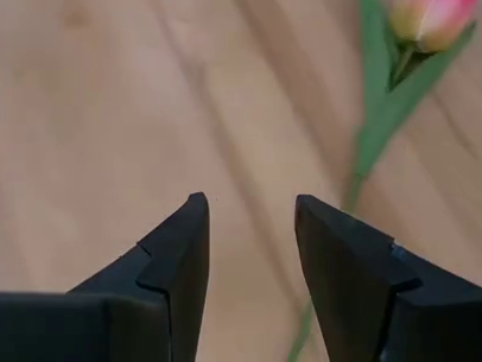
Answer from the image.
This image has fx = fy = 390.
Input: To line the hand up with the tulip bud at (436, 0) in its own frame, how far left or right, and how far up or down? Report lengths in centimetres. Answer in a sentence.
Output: Aligning the claw with the tulip bud at (436, 0) in the gripper's frame takes 9.4 centimetres to the right and 6.2 centimetres up.
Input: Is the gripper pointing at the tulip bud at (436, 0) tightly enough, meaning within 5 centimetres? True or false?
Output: false
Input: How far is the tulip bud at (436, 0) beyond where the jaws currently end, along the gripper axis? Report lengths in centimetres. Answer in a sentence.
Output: Ignoring sideways offset, the tulip bud at (436, 0) is ahead of the fingertips along the gripper's axis by 10.2 centimetres.
